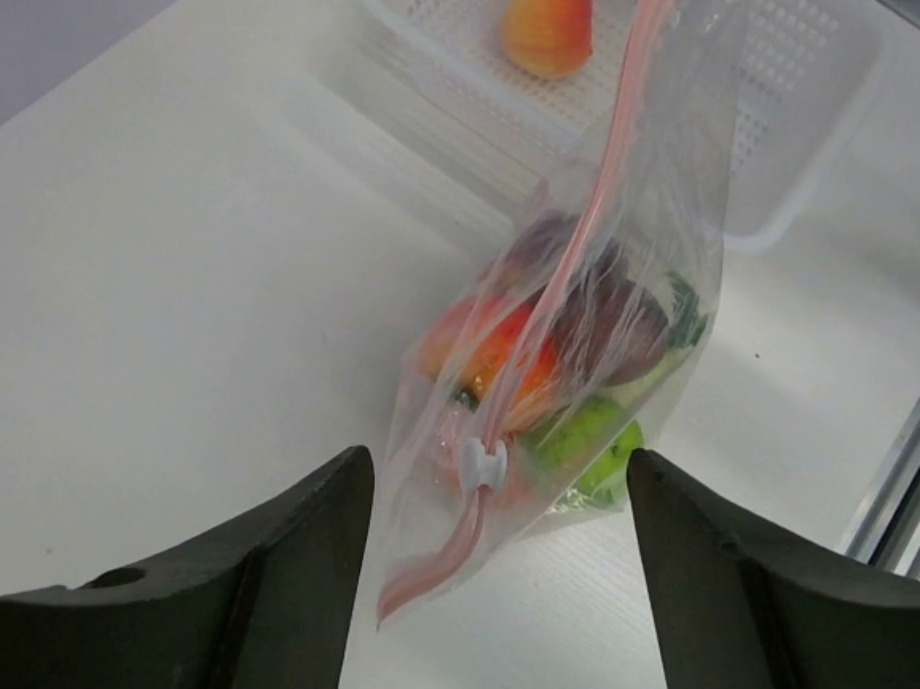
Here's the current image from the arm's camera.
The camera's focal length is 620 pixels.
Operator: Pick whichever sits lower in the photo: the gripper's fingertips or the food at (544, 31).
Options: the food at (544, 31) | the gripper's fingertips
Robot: the gripper's fingertips
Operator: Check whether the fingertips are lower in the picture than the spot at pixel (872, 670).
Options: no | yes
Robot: no
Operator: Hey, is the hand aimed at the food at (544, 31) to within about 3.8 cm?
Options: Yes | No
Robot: No
